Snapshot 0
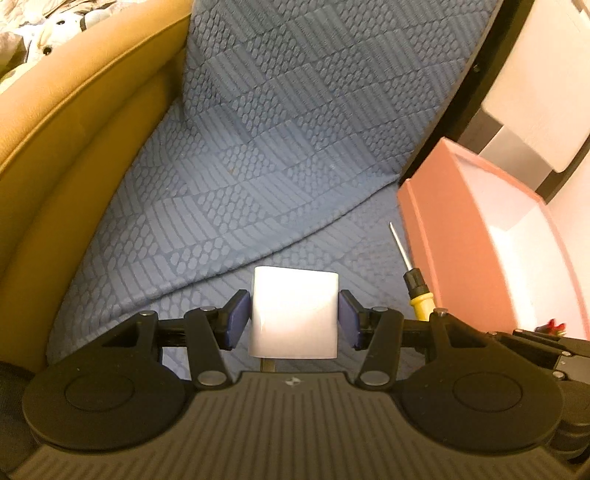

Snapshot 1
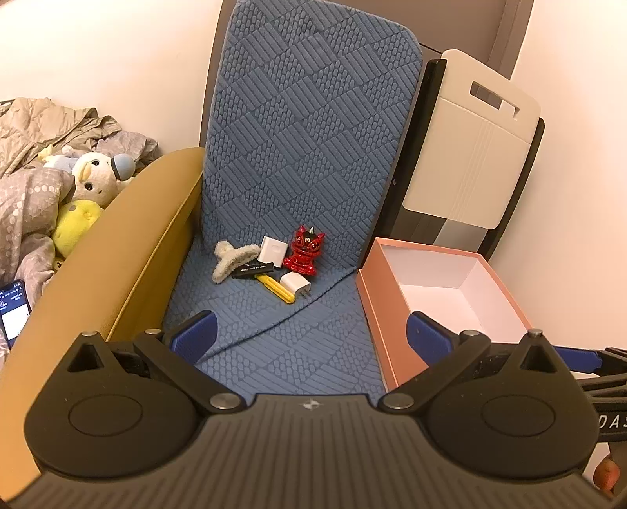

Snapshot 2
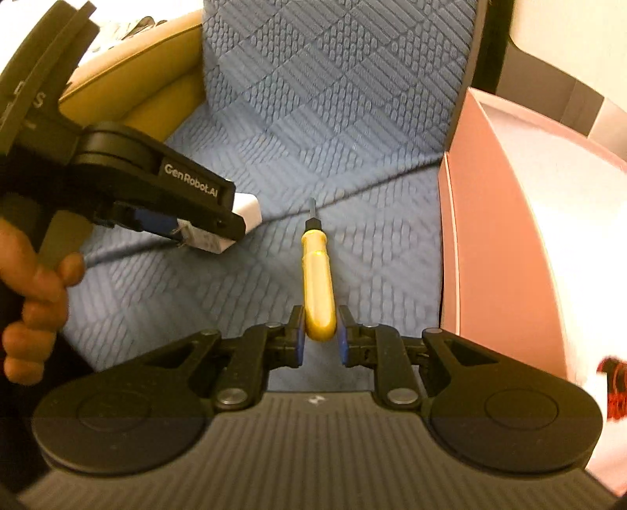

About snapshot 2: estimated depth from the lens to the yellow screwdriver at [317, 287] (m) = 0.14
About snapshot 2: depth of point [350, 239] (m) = 0.22
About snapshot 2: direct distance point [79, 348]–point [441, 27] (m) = 0.42
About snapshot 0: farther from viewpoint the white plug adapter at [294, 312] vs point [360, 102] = point [360, 102]
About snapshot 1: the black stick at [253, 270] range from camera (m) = 0.60
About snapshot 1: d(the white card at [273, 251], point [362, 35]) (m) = 0.48
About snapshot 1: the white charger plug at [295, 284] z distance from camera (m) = 0.59
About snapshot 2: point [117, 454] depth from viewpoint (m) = 0.03
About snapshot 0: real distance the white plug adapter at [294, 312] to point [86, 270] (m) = 0.21
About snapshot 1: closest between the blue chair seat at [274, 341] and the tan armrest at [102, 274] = tan armrest
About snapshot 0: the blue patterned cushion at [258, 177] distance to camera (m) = 0.34
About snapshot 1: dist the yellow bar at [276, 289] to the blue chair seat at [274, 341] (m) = 0.12
